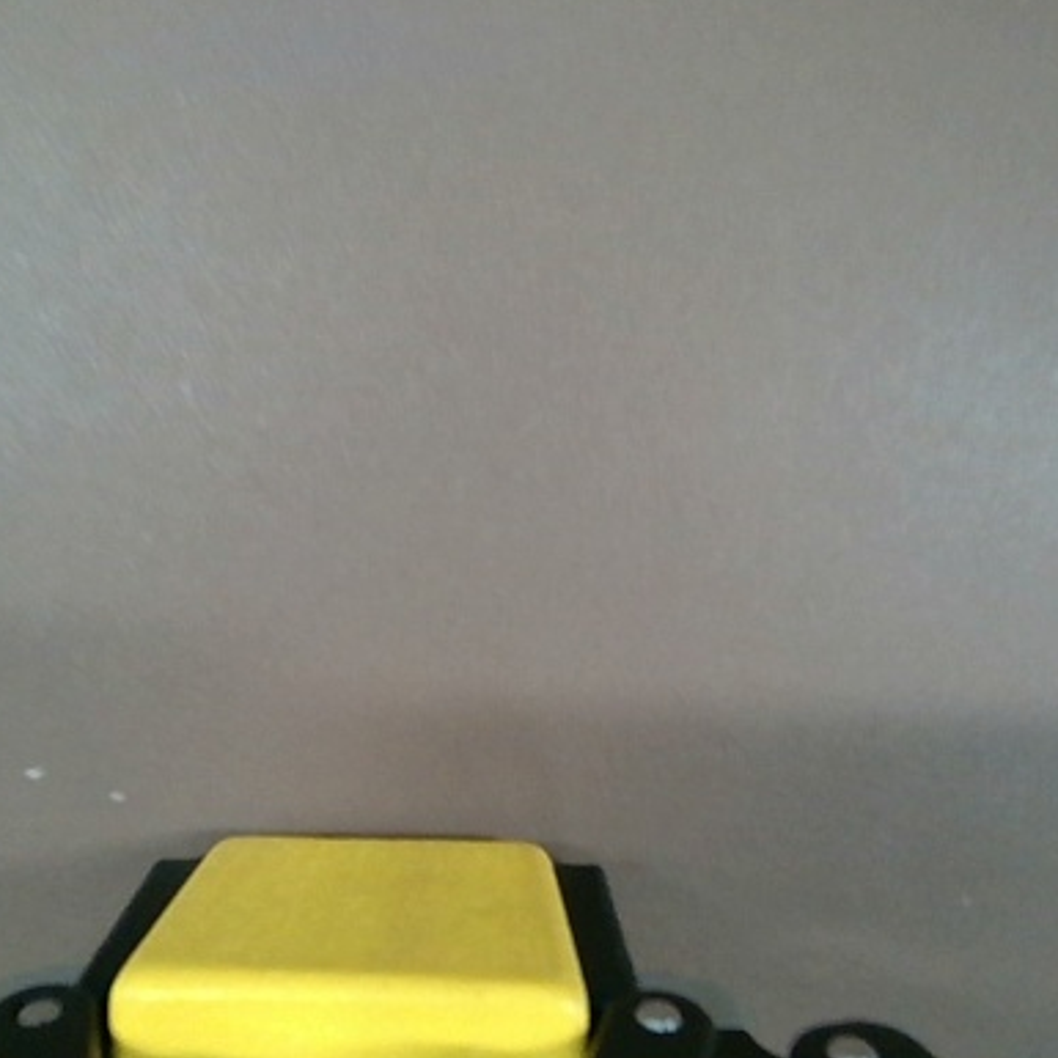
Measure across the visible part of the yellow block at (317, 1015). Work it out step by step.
True span ≈ 4.9 cm
Opposite edges: (111, 1015), (586, 1015)
Span in the image = 586 - 111 = 475 px
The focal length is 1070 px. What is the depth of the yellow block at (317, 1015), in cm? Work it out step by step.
Depth = focal length · true span / span in the image = 1070 · 4.9 / 475 = 11.0 cm
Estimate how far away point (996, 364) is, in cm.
16.1
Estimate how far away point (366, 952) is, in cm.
11.4
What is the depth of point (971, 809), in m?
0.161
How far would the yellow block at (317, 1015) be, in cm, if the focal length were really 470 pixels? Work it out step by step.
Depth = focal length · true span / span in the image = 470 · 4.9 / 475 = 4.8 cm
